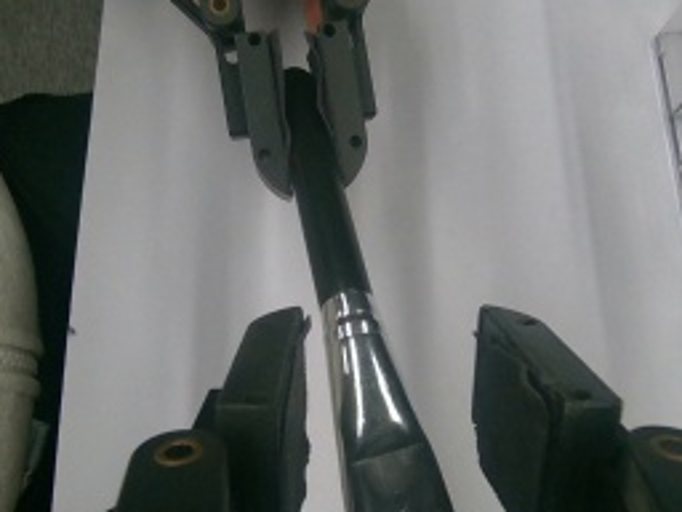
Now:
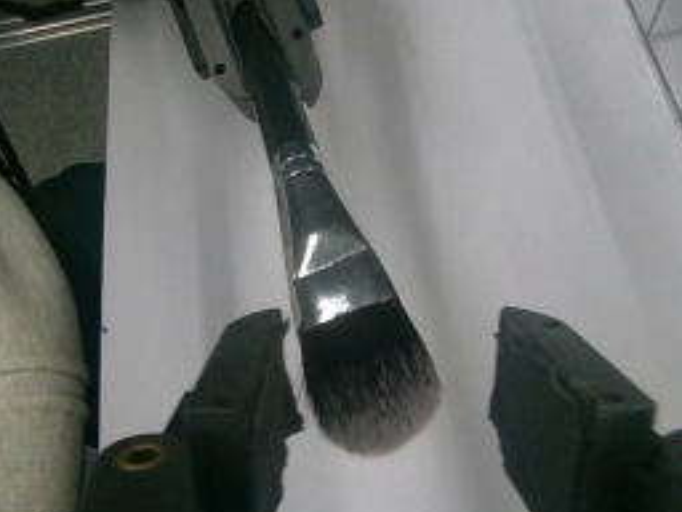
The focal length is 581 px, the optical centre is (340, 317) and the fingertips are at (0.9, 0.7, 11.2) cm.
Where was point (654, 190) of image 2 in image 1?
[648, 279]
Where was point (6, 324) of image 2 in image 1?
out of view
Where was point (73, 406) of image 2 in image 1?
[26, 386]
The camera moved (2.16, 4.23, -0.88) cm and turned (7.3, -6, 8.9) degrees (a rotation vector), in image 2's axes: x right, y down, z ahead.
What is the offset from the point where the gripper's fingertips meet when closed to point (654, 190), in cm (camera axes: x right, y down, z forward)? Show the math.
Same point in image 1: (648, 279)
Lens distortion: small
Without the rotation = (648, 279) rotated by (-7.3, 6, -8.9) degrees = (724, 298)
Parallax in y = 298 - 190 = 108 px
Pixels from centre = 298 - 317 = -19 px
Depth = (focal length × move down - pixels from centre × move ahead) / parallax = (581 × 4.23 - (-19) × (-0.88)) / 108 = (2457.63 - 16.72) / 108 = 2440.91 / 108 = 22.6 cm
Right of the camera = (x - centre x) × depth / focal length = (654 - 340) × 22.6 / 581 = 12.2 cm
Down from the camera = (y - centre y) × depth / focal length = (190 - 317) × 22.6 / 581 = -4.9 cm
From the fingertips = (right, down, depth) - fingertips = (12.2, -4.9, 22.6) - (0.9, 0.7, 11.2) = (11.3, -5.6, 11.4) cm
Would closing now pinch that exact spot? no
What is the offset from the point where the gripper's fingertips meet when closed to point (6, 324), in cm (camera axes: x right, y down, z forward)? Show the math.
Same point in image 1: out of view, so can't triangulate
Depth by eye ≈ 28.4 cm
Right of the camera = (x - centre x) × depth / focal length = (6 - 340) × 28.4 / 581 = -16.3 cm
Down from the camera = (y - centre y) × depth / focal length = (324 - 317) × 28.4 / 581 = 0.3 cm
From the fingertips = (right, down, depth) - fingertips = (-16.3, 0.3, 28.4) - (0.9, 0.7, 11.2) = (-17.2, -0.4, 17.2) cm
Would closing now pinch that exact spot? no
